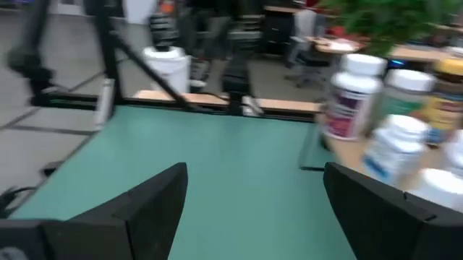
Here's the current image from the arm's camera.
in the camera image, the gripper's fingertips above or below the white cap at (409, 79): below
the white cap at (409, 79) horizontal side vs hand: right
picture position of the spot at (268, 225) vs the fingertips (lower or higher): lower
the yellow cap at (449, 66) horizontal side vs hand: right
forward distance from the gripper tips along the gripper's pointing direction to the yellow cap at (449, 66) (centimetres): 25
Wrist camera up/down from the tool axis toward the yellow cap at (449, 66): up
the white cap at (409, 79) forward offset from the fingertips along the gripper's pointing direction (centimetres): 24
